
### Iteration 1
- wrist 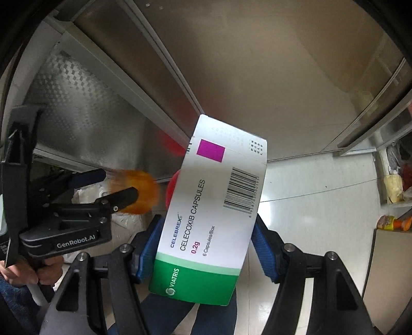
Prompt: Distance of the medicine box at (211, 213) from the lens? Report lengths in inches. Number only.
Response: 3.7


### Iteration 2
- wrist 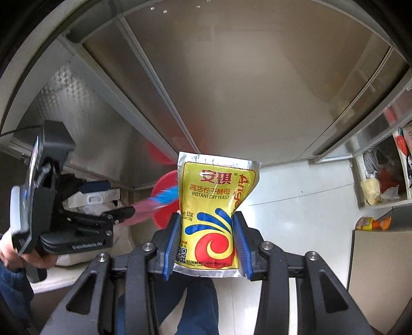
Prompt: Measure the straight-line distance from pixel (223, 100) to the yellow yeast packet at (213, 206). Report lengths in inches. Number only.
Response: 6.6

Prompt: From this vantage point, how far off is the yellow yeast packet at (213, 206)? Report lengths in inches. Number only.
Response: 4.2

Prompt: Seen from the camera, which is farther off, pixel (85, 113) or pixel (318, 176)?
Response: pixel (318, 176)

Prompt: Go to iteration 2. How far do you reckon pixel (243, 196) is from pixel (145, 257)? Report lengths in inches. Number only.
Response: 3.0

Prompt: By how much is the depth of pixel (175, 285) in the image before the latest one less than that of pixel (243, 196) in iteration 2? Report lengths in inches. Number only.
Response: 1.2

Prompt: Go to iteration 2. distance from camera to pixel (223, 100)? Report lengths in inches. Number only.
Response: 8.3

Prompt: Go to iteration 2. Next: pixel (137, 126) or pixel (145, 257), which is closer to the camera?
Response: pixel (145, 257)

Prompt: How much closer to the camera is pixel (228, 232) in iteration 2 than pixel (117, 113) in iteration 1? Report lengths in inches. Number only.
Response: 3.7

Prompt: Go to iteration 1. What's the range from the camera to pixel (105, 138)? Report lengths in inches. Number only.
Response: 10.1

